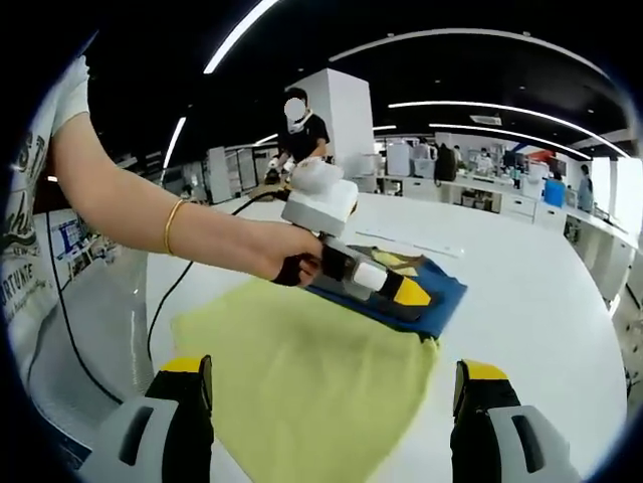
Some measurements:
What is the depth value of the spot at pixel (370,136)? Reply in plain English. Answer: Relative to the camera, the spot at pixel (370,136) sits at a depth of 2978 mm.
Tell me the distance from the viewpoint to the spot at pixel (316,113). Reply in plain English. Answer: In this image, the depth of the spot at pixel (316,113) is roughly 2527 mm.
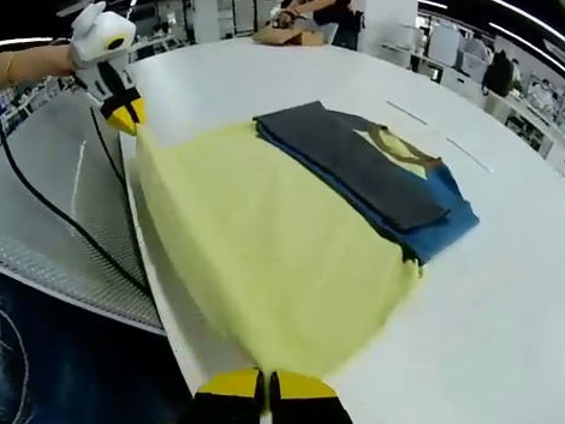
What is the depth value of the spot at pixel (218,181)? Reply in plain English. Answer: Relative to the camera, the spot at pixel (218,181) sits at a depth of 285 mm.
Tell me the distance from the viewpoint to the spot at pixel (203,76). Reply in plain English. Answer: In this image, the depth of the spot at pixel (203,76) is roughly 662 mm.
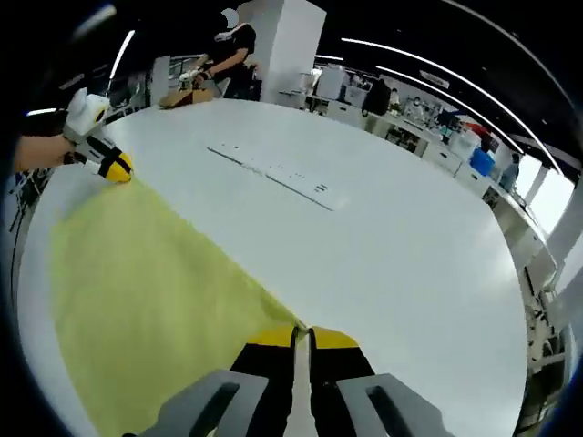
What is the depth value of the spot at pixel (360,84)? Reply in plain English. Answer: Relative to the camera, the spot at pixel (360,84) sits at a depth of 1531 mm.
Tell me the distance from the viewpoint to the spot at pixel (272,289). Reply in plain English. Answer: In this image, the depth of the spot at pixel (272,289) is roughly 156 mm.
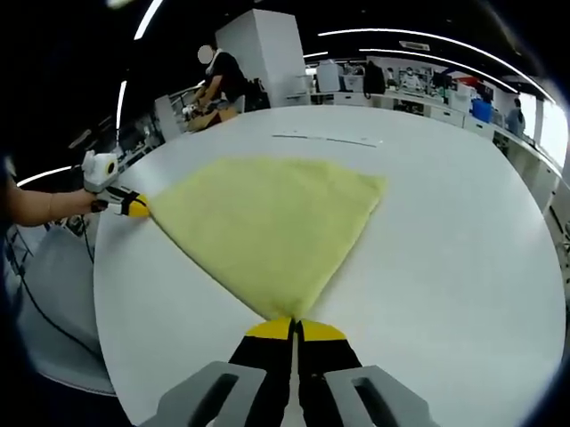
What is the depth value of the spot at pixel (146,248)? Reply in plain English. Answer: Relative to the camera, the spot at pixel (146,248) sits at a depth of 218 mm.
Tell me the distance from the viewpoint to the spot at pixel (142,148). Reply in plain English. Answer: In this image, the depth of the spot at pixel (142,148) is roughly 3522 mm.
